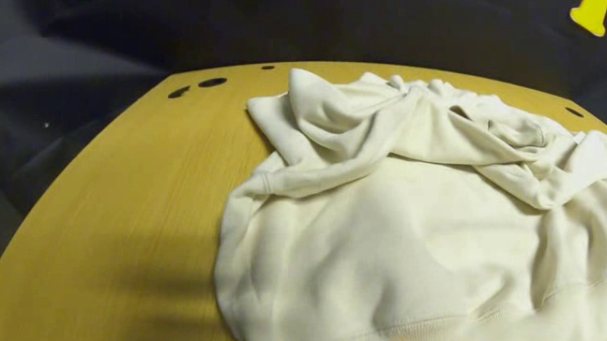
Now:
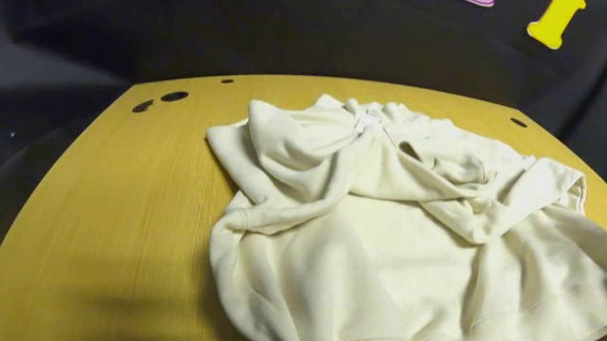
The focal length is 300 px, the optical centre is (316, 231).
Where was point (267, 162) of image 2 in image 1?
[306, 125]
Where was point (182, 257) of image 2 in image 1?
[206, 231]
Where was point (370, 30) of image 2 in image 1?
[409, 13]
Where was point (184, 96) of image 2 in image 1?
[222, 82]
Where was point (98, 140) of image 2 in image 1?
[132, 124]
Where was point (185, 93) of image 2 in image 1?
[223, 79]
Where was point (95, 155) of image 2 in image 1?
[127, 138]
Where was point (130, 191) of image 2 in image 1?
[160, 168]
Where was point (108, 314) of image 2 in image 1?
[117, 293]
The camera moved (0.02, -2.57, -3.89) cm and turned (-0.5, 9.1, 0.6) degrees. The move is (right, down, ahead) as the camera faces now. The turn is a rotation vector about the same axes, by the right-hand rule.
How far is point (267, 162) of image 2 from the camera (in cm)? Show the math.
Match in image 1: (306, 125)
Lens distortion: too large to triangulate
Depth by eye: about 30.5 cm
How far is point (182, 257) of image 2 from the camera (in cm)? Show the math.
Match in image 1: (206, 231)
Lens distortion: too large to triangulate
Depth by eye: about 24.3 cm
